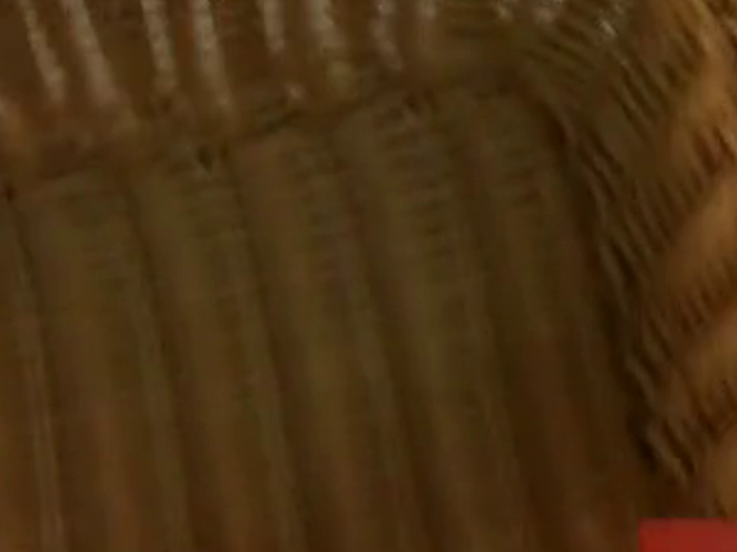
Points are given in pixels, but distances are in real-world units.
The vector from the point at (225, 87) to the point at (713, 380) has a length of 12.3 cm.
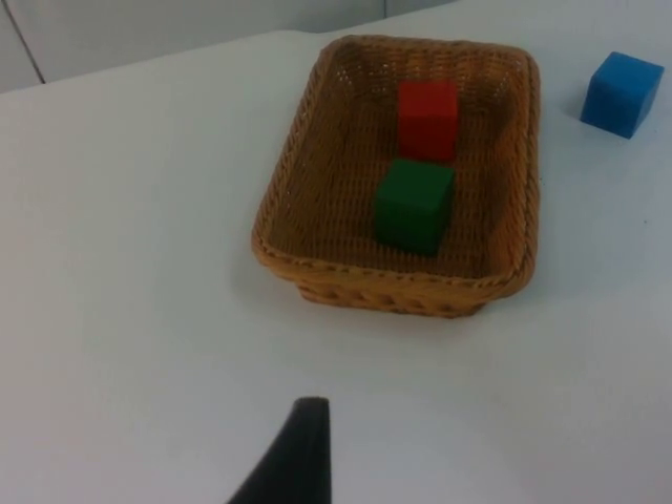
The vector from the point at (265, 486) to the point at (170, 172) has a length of 54.2 cm.
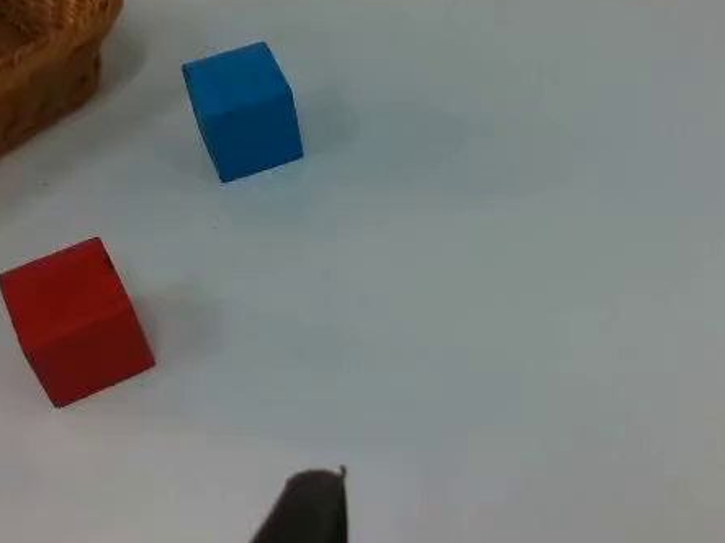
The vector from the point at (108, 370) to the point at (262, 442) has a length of 8.1 cm.
